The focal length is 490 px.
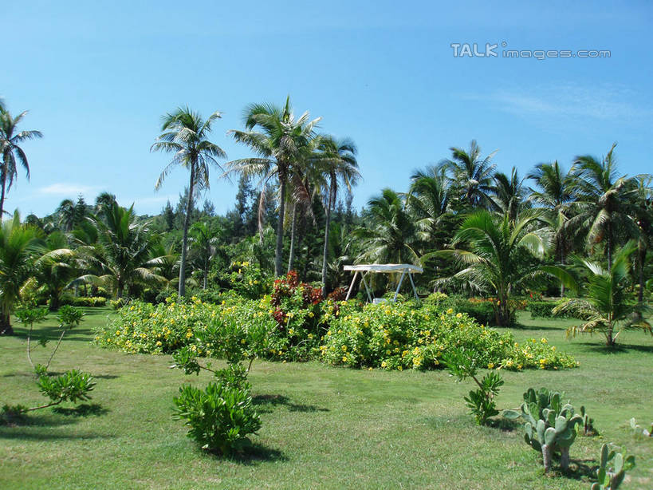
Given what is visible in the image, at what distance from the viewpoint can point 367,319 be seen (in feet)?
34.7

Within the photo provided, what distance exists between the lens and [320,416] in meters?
6.21

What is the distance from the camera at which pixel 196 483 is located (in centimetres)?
406

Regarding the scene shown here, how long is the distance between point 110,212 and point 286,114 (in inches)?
395

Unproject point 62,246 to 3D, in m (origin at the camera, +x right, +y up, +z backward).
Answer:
(-12.58, -0.06, -23.34)

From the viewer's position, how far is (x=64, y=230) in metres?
63.7

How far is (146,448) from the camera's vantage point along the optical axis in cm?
482

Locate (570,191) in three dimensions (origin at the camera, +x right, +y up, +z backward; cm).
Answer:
(1499, 331, -3009)

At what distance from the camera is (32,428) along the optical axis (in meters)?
5.39

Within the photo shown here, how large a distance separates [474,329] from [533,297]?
16890mm

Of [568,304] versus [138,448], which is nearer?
[138,448]

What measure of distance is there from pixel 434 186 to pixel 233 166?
13251mm

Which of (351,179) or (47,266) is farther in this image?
(351,179)

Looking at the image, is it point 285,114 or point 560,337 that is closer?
point 560,337

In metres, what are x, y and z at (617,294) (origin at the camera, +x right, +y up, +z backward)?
(7.02, -1.18, -11.82)

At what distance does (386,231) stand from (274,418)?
924 inches

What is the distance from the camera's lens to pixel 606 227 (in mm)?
25516

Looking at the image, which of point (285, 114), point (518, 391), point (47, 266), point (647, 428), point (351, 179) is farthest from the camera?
point (351, 179)

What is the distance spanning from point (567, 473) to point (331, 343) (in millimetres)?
6453

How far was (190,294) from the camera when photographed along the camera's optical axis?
27375mm

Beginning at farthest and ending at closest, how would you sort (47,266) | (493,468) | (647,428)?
(47,266), (647,428), (493,468)

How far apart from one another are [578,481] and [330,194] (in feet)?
84.2

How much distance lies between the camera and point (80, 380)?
238 inches
